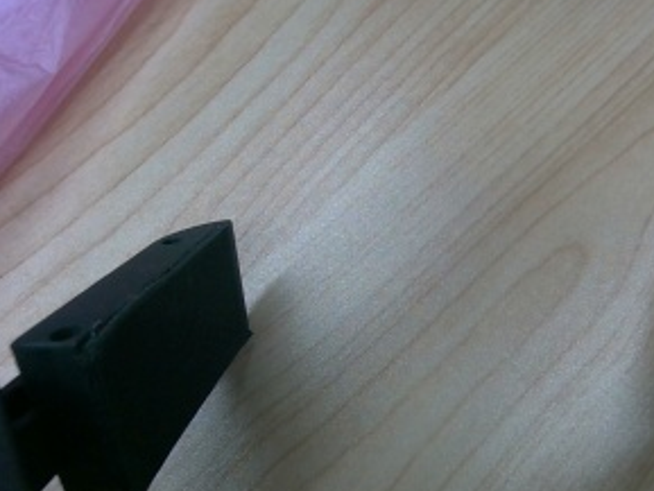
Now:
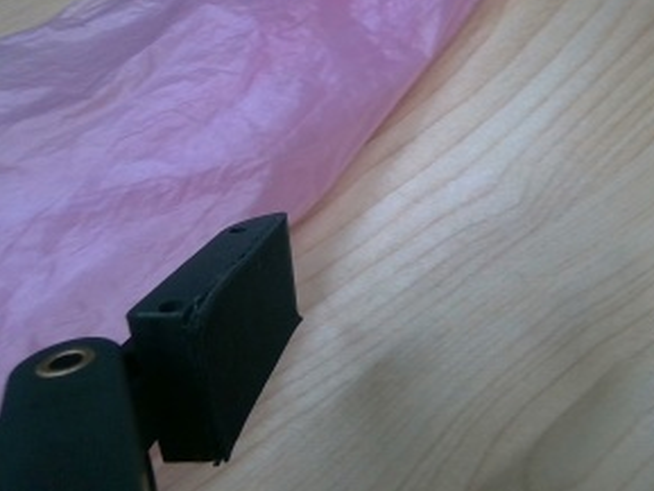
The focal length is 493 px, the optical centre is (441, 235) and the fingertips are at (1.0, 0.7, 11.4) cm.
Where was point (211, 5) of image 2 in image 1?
out of view
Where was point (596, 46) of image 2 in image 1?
[309, 35]
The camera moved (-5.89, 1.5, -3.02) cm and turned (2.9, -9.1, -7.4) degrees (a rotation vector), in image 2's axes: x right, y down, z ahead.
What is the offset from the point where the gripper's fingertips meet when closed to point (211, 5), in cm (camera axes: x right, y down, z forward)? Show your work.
Same point in image 1: out of view, so can't triangulate
Depth ≈ 16.2 cm
Right of the camera = (x - centre x) * depth / focal length = (211 - 441) * 16.2 / 493 = -7.6 cm
Down from the camera = (y - centre y) * depth / focal length = (5 - 235) * 16.2 / 493 = -7.6 cm
Offset = (right, down, depth) - fingertips = (-7.6, -7.6, 16.2) - (1.0, 0.7, 11.4) = (-8.6, -8.3, 4.8) cm
Between the fingers? no
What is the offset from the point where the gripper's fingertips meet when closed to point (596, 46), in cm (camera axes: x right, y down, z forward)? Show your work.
Same point in image 1: (309, 35)
Lens distortion: small
Without the rotation = (309, 35) rotated by (-2.9, 9.1, 7.4) degrees = (415, 58)
Disparity in x = 415 - 596 = -181 px
Pixels from centre = 415 - 441 = -26 px
Depth = (focal length * move right - pixels from centre * move ahead) / disparity = (493 * (-5.89) - (-26) * (-3.02)) / (-181) = (-2903.77 - 78.52) / (-181) = -2982.29 / (-181) = 16.5 cm
Right of the camera = (x - centre x) * depth / focal length = (596 - 441) * 16.5 / 493 = 5.2 cm
Down from the camera = (y - centre y) * depth / focal length = (46 - 235) * 16.5 / 493 = -6.3 cm
Offset = (right, down, depth) - fingertips = (5.2, -6.3, 16.5) - (1.0, 0.7, 11.4) = (4.2, -7.0, 5.1) cm
Between the fingers? no
